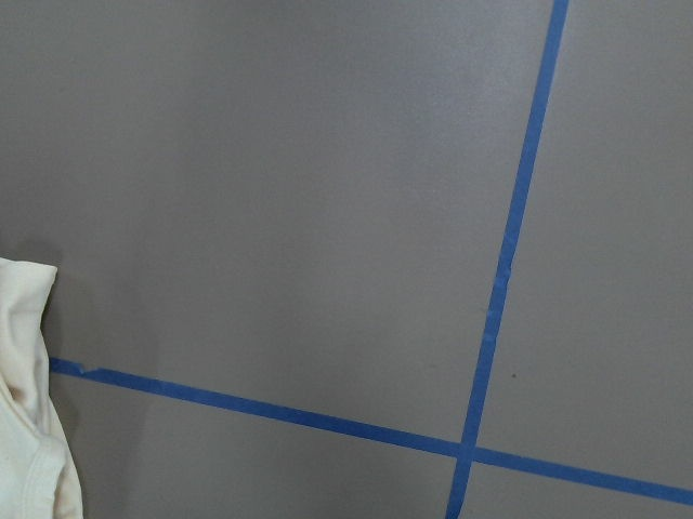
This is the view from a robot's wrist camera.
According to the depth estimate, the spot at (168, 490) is 0.336 m from the camera.
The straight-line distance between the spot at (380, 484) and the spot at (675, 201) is 0.278 m.
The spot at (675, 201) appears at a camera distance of 0.341 m.
